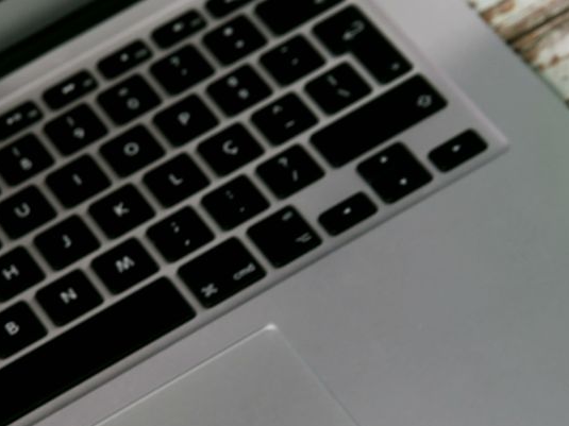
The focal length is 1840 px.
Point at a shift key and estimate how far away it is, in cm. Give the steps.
Pixel: (379, 120)
Opposite edges: (320, 153), (437, 90)
Span in the image = √((437 − 320)² + (153 − 90)²) = 133 px
Physical span ≈ 3.9 cm
Depth = focal length × physical span / span in the image = 1840 × 3.9 / 133 = 54.0 cm
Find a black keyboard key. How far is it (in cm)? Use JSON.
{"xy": [45, 363], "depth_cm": 53.3}
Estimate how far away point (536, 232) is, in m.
0.53
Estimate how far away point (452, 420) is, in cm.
51.5
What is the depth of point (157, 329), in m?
0.53
